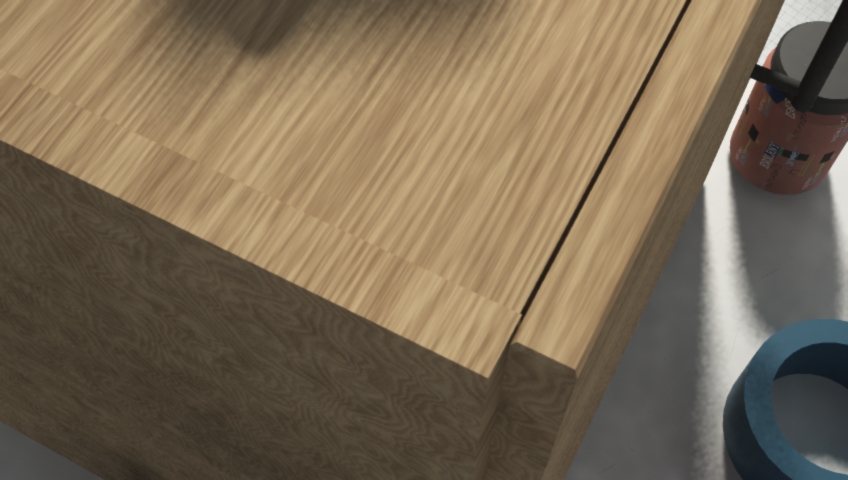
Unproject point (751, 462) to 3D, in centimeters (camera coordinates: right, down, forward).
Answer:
(18.2, 12.3, 59.9)

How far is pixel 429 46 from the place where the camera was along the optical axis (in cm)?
23.7

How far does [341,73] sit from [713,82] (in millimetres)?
80

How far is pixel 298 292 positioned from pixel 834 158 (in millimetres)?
551

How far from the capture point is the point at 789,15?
160.1cm

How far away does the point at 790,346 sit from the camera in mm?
608

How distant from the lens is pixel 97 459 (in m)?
0.562

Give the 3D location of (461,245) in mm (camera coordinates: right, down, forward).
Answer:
(7, 1, 213)

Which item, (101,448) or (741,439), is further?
(741,439)

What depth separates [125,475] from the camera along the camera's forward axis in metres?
0.559

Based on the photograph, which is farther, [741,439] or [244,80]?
[741,439]

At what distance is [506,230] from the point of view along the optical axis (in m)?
0.215

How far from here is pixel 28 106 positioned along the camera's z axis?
0.748 ft

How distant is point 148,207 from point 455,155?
6.3 centimetres

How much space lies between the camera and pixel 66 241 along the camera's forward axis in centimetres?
26.1

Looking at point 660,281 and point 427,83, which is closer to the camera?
point 427,83

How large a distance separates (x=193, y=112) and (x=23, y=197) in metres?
0.051
